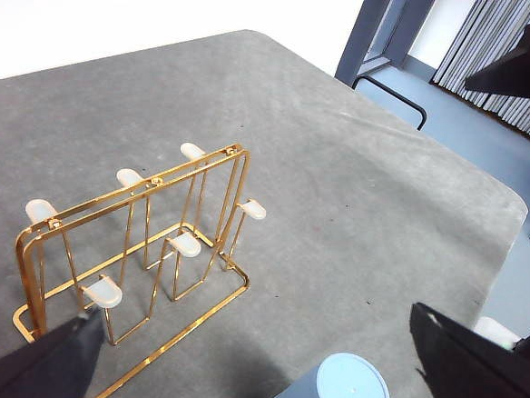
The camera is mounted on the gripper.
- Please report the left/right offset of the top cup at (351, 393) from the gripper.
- That's 0.067 meters to the right.
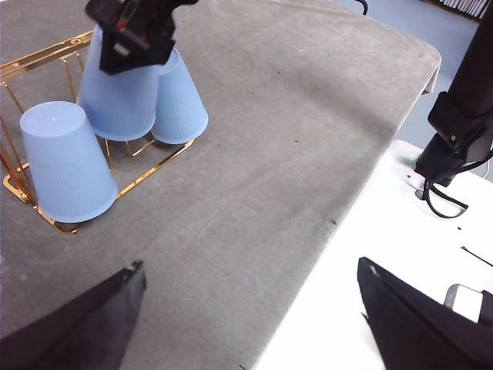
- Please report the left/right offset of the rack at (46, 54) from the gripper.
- That's 0.206 meters to the left.
